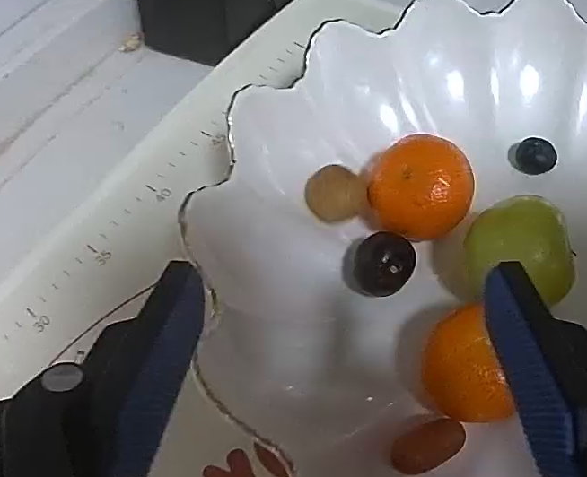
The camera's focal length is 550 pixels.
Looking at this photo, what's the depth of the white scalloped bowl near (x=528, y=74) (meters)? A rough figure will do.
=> 0.27
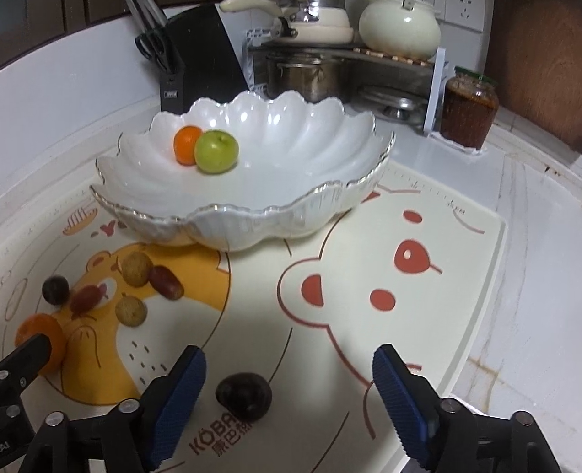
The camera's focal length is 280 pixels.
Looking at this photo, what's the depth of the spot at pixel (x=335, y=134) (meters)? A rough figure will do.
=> 0.32
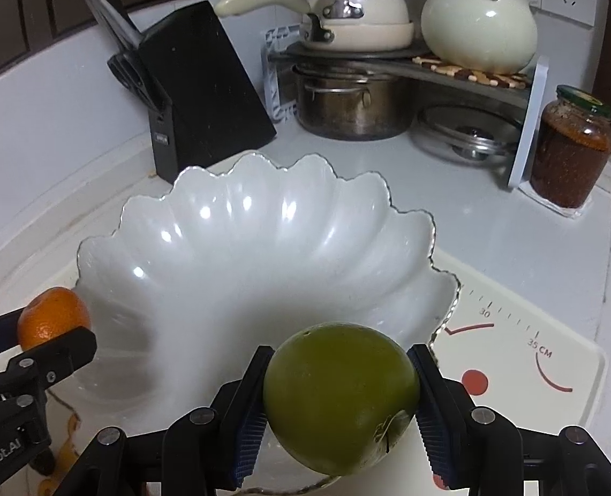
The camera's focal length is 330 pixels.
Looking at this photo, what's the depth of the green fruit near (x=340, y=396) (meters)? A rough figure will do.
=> 0.08
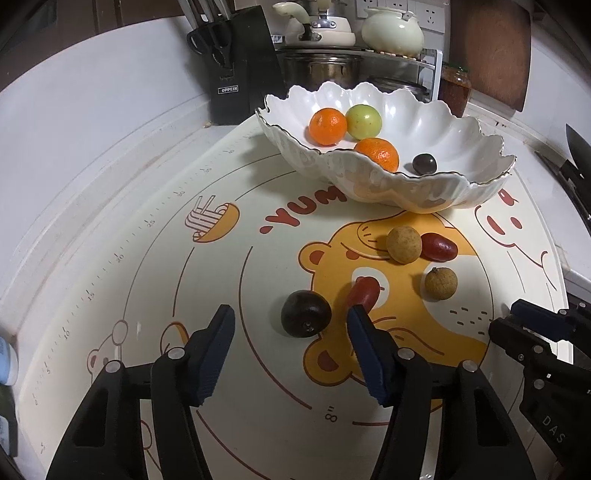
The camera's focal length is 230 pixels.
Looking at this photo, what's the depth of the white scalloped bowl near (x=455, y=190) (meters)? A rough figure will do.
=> 0.12
